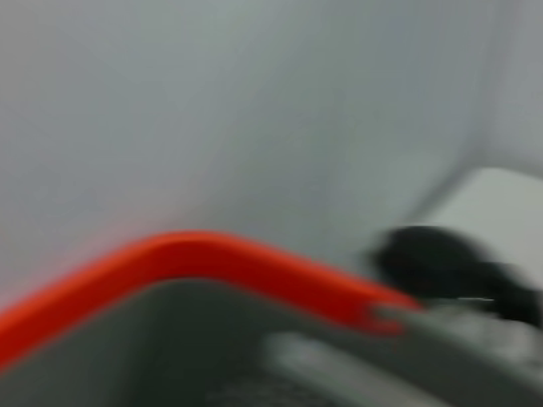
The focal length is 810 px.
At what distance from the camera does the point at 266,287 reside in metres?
0.407

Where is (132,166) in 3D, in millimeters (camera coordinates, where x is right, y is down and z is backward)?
(-66, -17, -381)

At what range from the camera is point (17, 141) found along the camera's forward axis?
1.050ft

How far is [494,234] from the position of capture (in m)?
0.759

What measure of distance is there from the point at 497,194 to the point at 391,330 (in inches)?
18.63

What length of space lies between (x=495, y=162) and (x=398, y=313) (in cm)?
54.1

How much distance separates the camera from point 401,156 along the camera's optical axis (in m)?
0.636

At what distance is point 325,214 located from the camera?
1.838ft

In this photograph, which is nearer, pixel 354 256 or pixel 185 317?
pixel 185 317

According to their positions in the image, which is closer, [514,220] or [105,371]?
[105,371]

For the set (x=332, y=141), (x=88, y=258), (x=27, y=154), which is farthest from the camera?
(x=332, y=141)

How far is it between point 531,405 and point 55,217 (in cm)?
21.5

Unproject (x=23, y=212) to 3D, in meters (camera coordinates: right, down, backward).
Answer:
(-0.105, 0.004, -0.337)

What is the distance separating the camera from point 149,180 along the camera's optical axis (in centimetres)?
39.5

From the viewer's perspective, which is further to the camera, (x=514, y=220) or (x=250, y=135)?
(x=514, y=220)

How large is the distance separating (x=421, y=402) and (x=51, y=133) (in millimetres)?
210

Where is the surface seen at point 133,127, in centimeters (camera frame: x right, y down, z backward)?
(-6.4, -3.5, -37.1)

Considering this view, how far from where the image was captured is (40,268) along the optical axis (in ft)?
1.171

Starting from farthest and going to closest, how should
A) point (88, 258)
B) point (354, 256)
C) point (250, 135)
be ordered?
point (354, 256) → point (250, 135) → point (88, 258)

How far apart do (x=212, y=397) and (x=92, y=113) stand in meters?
0.181

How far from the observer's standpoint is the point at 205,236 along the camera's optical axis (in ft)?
1.341

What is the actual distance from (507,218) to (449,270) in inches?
11.59

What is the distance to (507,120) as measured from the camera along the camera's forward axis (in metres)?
0.855
